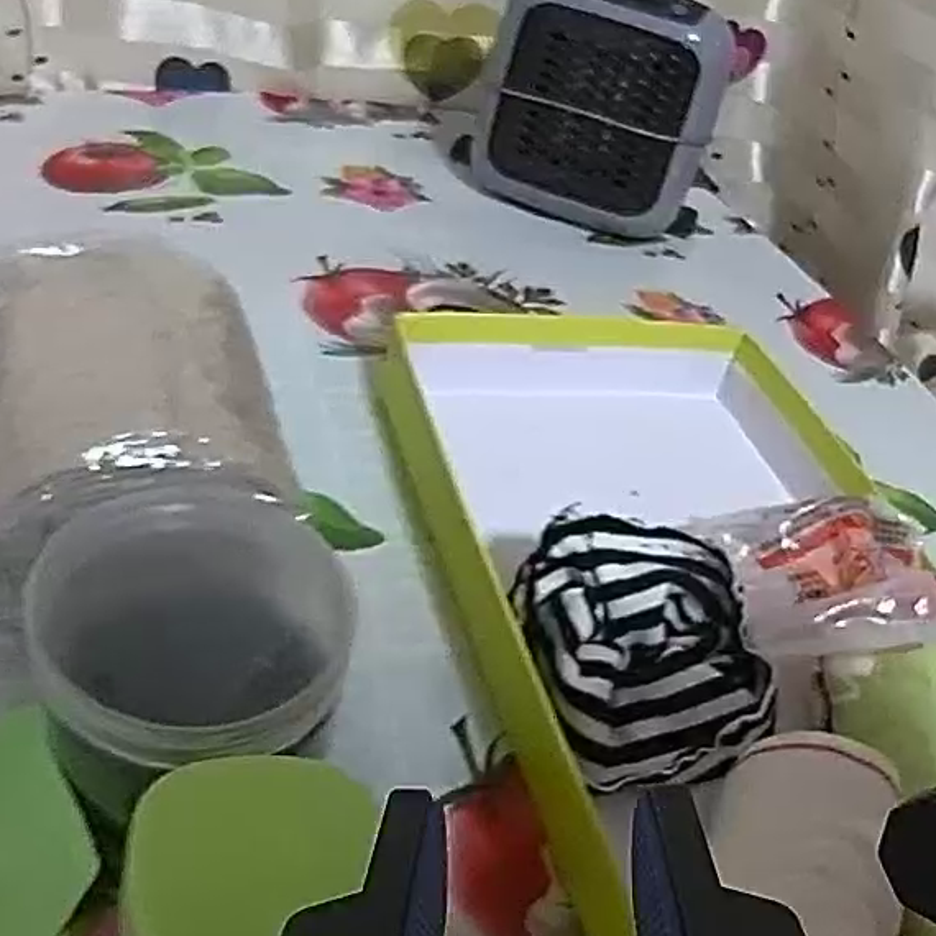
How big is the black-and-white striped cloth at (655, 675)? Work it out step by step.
True size ~ 7.8 cm
Endpoints: (592, 515), (697, 779)
Size in the image = sqrt((697 - 592)**2 + (779 - 515)**2) = 284 px
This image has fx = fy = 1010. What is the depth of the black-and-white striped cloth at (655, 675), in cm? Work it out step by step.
Depth = focal length * true size / size in the image = 1010 * 7.8 / 284 = 27.7 cm
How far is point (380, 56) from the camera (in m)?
0.560
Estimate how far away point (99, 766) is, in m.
0.188
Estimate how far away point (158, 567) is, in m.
0.202
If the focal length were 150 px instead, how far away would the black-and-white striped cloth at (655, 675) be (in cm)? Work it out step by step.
Depth = focal length * true size / size in the image = 150 * 7.8 / 284 = 4.1 cm
